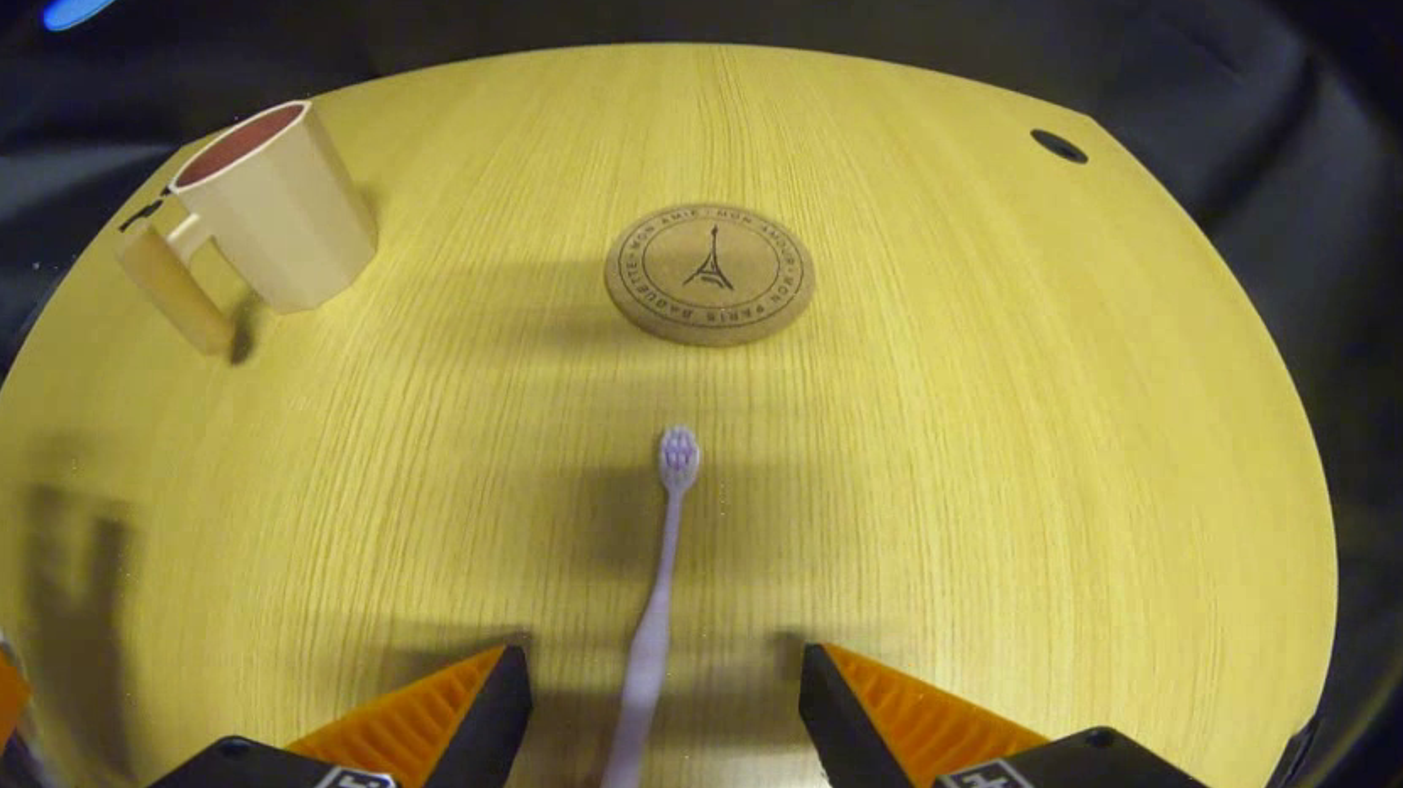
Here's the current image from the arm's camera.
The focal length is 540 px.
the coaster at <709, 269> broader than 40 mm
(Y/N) Y
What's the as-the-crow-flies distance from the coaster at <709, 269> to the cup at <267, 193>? 199 mm
